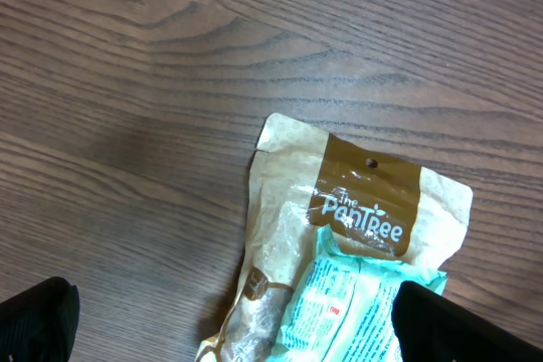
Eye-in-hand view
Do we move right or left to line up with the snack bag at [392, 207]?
Right
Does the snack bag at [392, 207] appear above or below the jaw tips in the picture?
Above
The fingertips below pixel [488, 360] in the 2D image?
No
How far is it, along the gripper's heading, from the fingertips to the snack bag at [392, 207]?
0.111 meters
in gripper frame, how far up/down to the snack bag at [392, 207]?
Down by 0.035 meters
